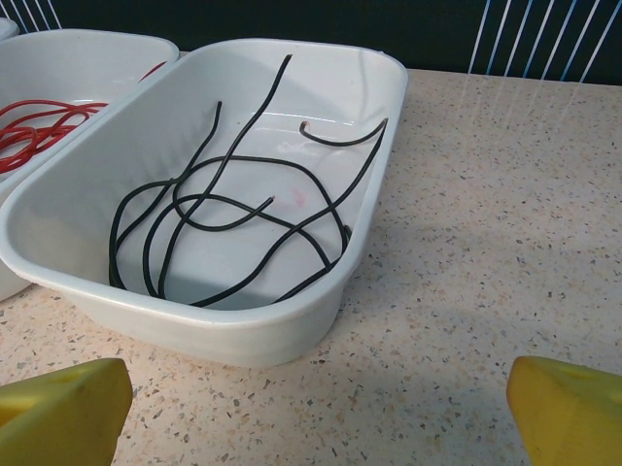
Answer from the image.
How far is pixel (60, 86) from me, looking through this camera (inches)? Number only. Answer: 13.5
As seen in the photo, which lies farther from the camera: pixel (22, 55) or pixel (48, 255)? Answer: pixel (22, 55)
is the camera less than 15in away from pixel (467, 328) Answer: yes
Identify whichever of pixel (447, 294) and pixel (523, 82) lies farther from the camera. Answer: pixel (523, 82)
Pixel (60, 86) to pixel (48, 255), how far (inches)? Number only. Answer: 9.6
